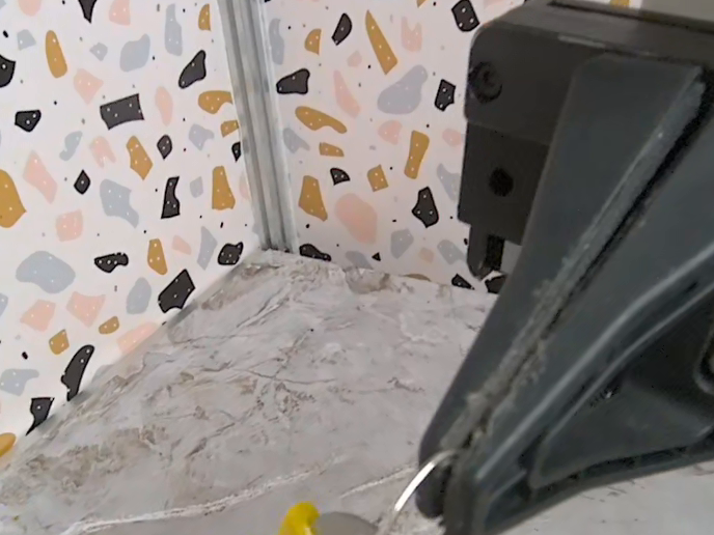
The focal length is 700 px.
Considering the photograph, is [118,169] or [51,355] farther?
[118,169]

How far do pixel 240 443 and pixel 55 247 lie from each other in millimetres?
251

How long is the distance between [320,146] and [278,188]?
0.078m

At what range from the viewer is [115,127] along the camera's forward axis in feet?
2.238

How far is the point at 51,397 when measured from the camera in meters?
0.644

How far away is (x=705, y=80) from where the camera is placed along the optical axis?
126 mm

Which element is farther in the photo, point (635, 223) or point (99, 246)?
point (99, 246)

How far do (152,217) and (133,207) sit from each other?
0.027 m

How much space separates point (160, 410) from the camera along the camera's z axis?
605mm

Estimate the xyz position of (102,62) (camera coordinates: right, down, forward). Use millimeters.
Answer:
(-241, -175, 660)

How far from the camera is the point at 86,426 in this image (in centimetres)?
59.4

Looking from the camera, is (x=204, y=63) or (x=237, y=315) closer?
(x=237, y=315)

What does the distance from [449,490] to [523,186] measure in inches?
3.51

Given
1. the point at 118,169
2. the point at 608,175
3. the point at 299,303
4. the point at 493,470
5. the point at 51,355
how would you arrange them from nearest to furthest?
the point at 493,470
the point at 608,175
the point at 51,355
the point at 118,169
the point at 299,303

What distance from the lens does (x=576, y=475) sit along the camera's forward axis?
0.115 metres

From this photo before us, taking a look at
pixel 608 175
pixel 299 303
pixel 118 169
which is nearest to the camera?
pixel 608 175

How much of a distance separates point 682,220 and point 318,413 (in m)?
0.499

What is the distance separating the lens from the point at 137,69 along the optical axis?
0.697 metres

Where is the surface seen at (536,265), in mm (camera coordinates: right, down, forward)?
(26, 1, 109)

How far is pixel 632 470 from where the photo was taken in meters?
0.124

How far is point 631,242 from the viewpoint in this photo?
0.349 ft

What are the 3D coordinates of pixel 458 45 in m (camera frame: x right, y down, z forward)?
(0.091, -0.192, 0.712)
